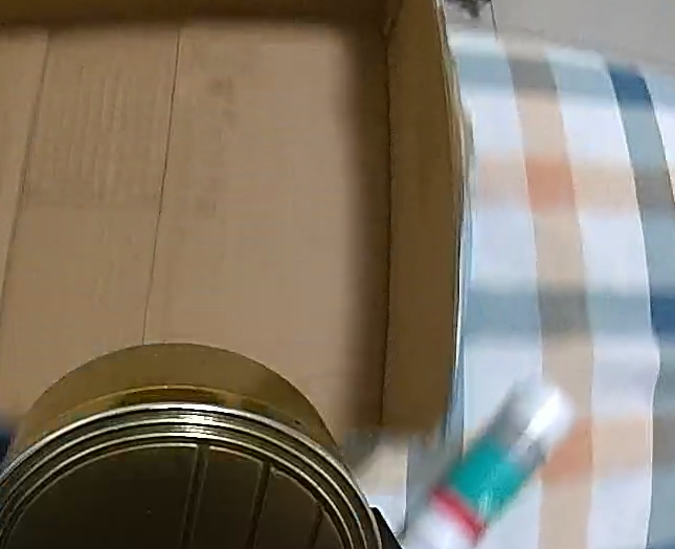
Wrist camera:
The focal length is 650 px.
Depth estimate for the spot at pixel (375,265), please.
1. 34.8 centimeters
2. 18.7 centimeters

1

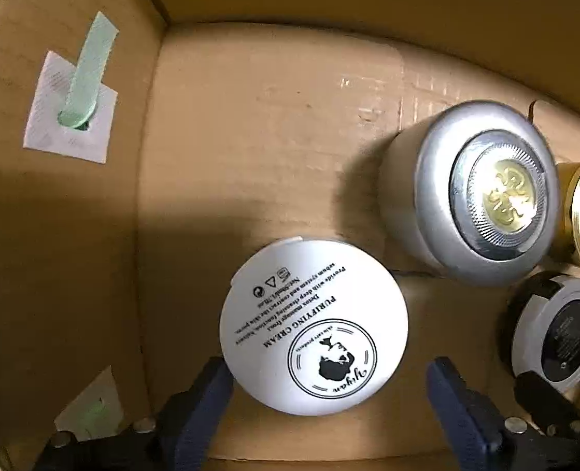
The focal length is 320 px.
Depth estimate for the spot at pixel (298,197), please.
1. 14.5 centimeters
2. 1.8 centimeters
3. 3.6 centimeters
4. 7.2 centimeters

1

